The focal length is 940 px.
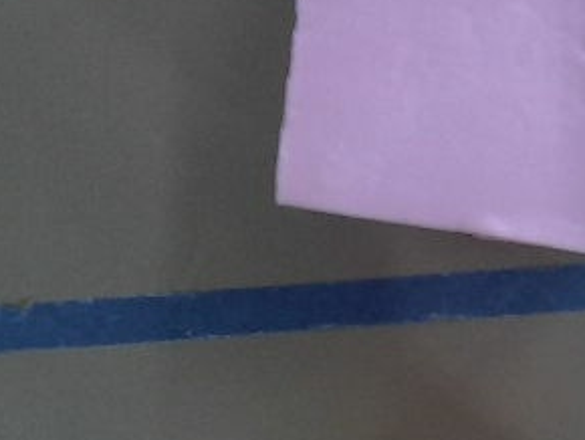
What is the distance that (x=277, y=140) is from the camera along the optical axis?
0.604 ft

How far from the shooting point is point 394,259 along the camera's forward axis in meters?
0.185

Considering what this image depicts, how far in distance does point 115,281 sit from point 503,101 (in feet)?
0.324

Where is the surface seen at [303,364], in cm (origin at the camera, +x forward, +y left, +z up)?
(18.9, -0.2, -2.9)

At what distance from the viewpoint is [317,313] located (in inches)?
7.39

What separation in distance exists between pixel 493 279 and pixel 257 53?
0.064 metres

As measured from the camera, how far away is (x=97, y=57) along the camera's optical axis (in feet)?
0.609

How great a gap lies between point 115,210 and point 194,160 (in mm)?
19

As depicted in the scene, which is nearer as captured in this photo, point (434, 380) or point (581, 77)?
point (581, 77)

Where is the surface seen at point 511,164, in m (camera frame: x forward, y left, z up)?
(0.121, -0.029, 0.007)

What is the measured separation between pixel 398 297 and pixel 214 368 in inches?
1.56

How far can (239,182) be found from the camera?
18.6 centimetres

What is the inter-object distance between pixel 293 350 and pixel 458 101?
83 mm

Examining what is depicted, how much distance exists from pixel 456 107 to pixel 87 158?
9.1 centimetres

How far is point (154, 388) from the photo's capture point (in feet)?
0.635

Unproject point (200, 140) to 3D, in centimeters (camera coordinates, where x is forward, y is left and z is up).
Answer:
(18.6, 1.8, 1.5)

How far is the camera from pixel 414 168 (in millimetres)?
123

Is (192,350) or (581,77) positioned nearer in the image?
(581,77)

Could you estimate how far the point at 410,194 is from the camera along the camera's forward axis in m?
0.124

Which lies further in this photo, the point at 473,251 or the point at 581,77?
the point at 473,251

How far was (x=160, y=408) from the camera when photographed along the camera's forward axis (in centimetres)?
19.4
